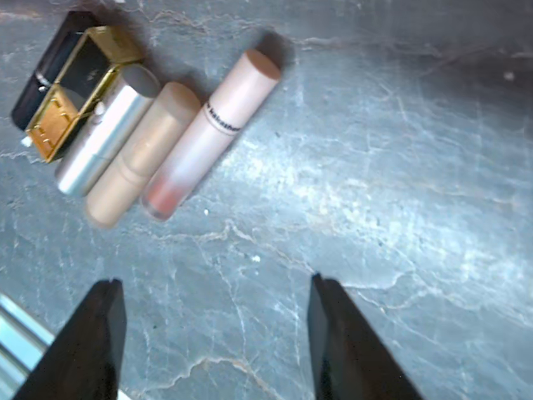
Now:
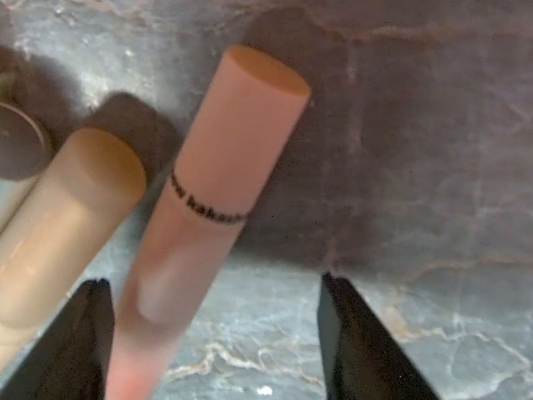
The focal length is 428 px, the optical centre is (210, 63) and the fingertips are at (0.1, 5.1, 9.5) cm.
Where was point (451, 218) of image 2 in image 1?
[355, 152]
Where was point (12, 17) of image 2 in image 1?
[150, 26]
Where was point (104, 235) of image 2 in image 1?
[177, 131]
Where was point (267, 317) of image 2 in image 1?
[257, 205]
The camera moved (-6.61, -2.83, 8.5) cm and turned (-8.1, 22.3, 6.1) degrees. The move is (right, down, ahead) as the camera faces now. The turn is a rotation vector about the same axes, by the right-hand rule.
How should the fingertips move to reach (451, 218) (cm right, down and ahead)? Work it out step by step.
Match in image 1: (355, 152)
Lens distortion: small
With the camera's turn undone = (355, 152) rotated by (8.1, -22.3, -6.1) degrees = (187, 80)
Shift in x = 187 − 451 = -264 px
Pixels from centre = 187 − 210 = -23 px
Depth = (focal length × move right − pixels from centre × move ahead) / shift = (428 × (-6.61) − (-23) × 8.5) / (-264) = (-2829.08 − (-195.5)) / (-264) = -2633.58 / (-264) = 10.0 cm
Right of the camera ≈ 5.6 cm
Down from the camera ≈ 3.4 cm
Offset = (right, down, depth) − fingertips = (5.6, 3.4, 10.0) − (0.1, 5.1, 9.5) = (5.5, -1.7, 0.5) cm
Would closing now pinch that exact spot? no
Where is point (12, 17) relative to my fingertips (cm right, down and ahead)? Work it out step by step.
Match in image 1: (150, 26)
Lens distortion: small
With the camera's turn undone = (150, 26) rotated by (8.1, -22.3, -6.1) degrees = (-52, -29)
Shift in x = -52 − 12 = -64 px
Pixels from centre = -52 − 210 = -262 px
Depth = (focal length × move right − pixels from centre × move ahead) / shift = (428 × (-6.61) − (-262) × 8.5) / (-64) = (-2829.08 − (-2227)) / (-64) = -602.08 / (-64) = 9.4 cm
Right of the camera = (x − centre x) × depth / focal length = (12 − 210) × 9.4 / 428 = -4.3 cm
Down from the camera = (y − centre y) × depth / focal length = (17 − 63) × 9.4 / 428 = -1.0 cm
Offset = (right, down, depth) − fingertips = (-4.3, -1.0, 9.4) − (0.1, 5.1, 9.5) = (-4.4, -6.1, -0.1) cm
Would closing now pinch that exact spot? no
